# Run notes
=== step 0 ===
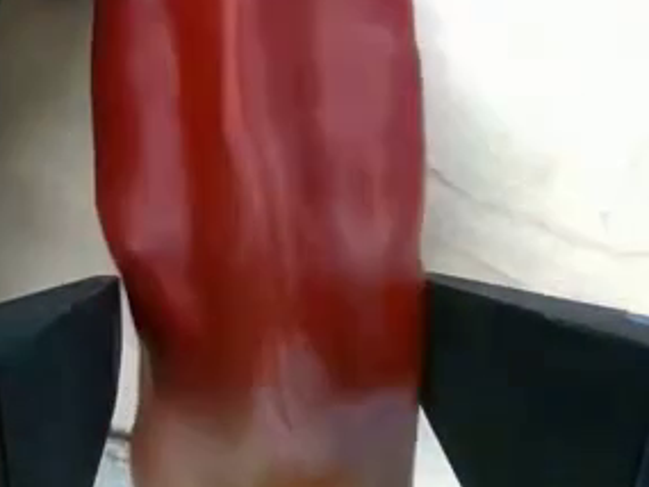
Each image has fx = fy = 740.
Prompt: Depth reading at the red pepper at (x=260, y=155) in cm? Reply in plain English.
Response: The camera depth at the red pepper at (x=260, y=155) is 8.8 cm.

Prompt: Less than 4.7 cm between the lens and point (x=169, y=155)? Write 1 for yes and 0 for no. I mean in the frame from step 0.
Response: 0

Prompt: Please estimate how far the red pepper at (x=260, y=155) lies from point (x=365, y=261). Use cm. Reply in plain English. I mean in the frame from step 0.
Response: The distance separating the red pepper at (x=260, y=155) and point (x=365, y=261) is roughly 1.9 cm.

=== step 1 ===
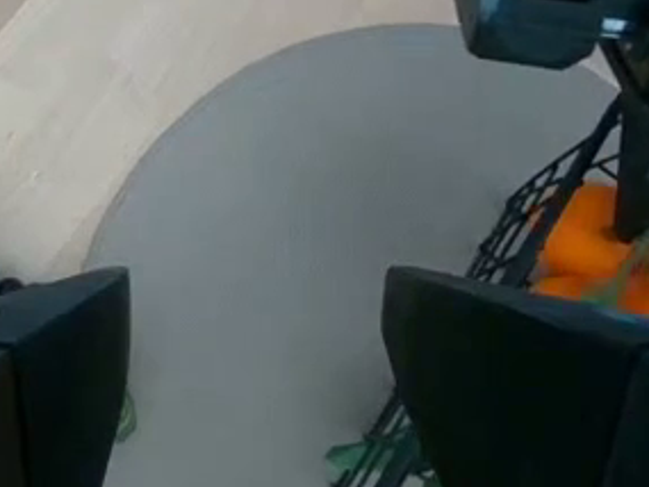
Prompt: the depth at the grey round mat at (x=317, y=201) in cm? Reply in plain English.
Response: The grey round mat at (x=317, y=201) lies at roughly 38.9 cm from the camera.

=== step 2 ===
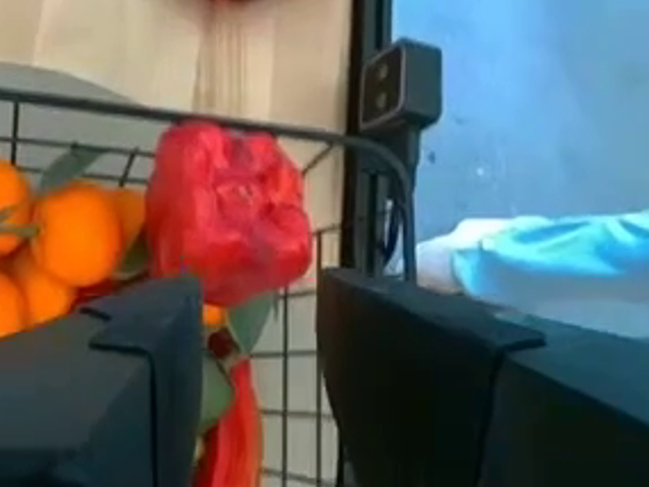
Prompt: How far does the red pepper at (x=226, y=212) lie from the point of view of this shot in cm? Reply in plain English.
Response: The z-distance from the camera to the red pepper at (x=226, y=212) is 27.3 cm.

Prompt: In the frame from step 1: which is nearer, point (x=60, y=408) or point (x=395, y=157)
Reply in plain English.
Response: Of point (x=60, y=408) and point (x=395, y=157), the lower depth value goes to point (x=60, y=408).

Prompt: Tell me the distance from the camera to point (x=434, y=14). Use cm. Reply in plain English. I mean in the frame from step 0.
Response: Along the camera's viewing axis, point (x=434, y=14) is 12.0 cm out.

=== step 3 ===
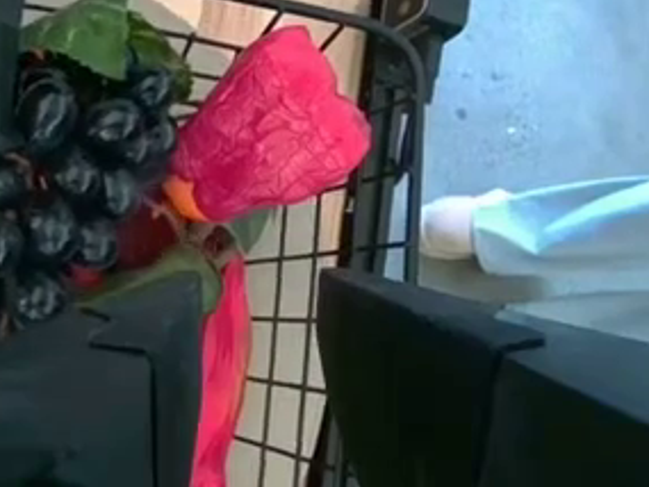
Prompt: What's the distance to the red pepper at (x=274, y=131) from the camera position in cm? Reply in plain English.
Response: Seen from the camera, the red pepper at (x=274, y=131) lies at a depth of 26.7 cm.

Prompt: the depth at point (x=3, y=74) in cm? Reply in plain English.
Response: Along the camera's viewing axis, point (x=3, y=74) is 19.6 cm out.

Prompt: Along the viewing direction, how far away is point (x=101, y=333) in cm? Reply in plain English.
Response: The z-distance from the camera to point (x=101, y=333) is 7.1 cm.

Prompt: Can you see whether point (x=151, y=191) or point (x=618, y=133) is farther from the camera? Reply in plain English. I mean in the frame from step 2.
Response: Between point (x=151, y=191) and point (x=618, y=133), the greater distance from the camera belongs to point (x=618, y=133).

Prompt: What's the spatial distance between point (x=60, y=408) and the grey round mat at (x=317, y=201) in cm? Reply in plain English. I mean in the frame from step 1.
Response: The distance from point (x=60, y=408) to the grey round mat at (x=317, y=201) is 32.0 cm.

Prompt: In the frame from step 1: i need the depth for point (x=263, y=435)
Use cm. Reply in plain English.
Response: The depth of point (x=263, y=435) is 37.2 cm.

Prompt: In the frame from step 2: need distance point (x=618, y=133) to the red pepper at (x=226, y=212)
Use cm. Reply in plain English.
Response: Measured in 3D, the distance from point (x=618, y=133) to the red pepper at (x=226, y=212) is 186.3 cm.

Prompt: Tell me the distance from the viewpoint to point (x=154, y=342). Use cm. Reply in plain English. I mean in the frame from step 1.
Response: The distance between the camera and point (x=154, y=342) comes out to 35.9 cm.

